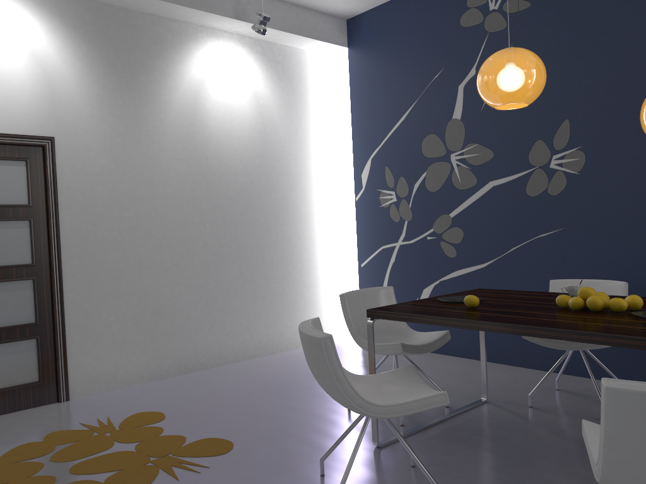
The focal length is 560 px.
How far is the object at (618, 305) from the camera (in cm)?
264.6
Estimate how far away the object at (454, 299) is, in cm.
328.6
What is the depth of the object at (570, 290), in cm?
321.2
